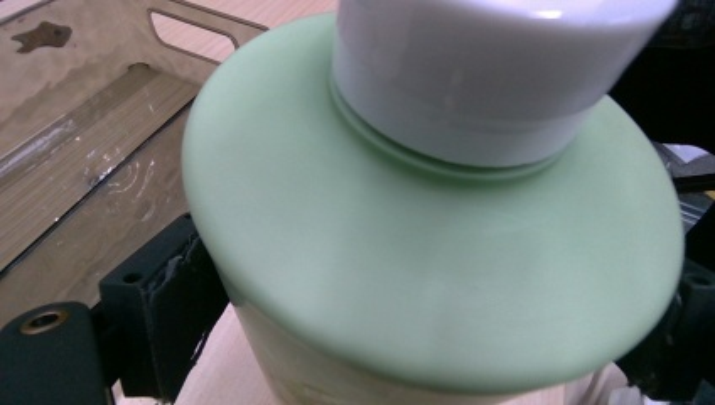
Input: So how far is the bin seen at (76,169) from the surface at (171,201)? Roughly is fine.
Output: roughly 3in
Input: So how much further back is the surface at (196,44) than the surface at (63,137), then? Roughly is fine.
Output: roughly 4in
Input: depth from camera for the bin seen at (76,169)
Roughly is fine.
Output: roughly 10in
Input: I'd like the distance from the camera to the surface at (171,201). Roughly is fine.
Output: roughly 10in
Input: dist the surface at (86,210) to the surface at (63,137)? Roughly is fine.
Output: roughly 3in
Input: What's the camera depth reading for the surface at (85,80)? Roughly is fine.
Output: roughly 12in
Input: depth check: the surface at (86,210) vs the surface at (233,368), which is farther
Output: the surface at (86,210)
